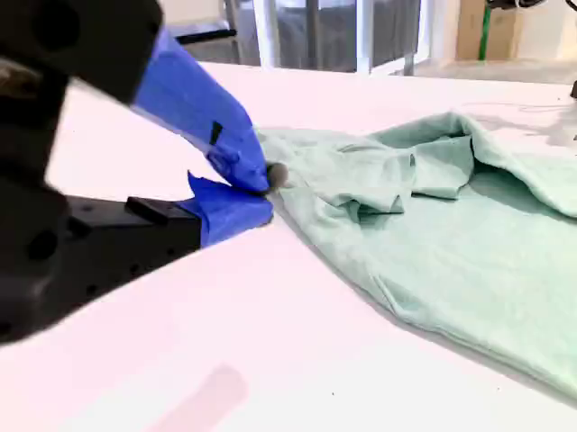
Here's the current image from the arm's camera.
Which is farther out, the spot at column 452, row 44 or the spot at column 551, row 336?
Answer: The spot at column 452, row 44.
Which is farther out, the spot at column 384, row 308 or the spot at column 271, row 364?
Answer: The spot at column 384, row 308.
Which is farther out, the spot at column 351, row 371 or the spot at column 485, row 42?
Answer: The spot at column 485, row 42.
Checking: how far is the spot at column 452, row 44 from the spot at column 384, row 308?
Answer: 133.0 inches.
Give me the direct distance from the spot at column 485, row 42 to the spot at column 351, row 371.
Answer: 133.4 inches.
What is the distance between the camera and the spot at column 151, row 286?
Answer: 7.3 inches.
Now find how far the spot at column 151, row 286 is from the spot at column 271, row 364.
Answer: 3.1 inches.
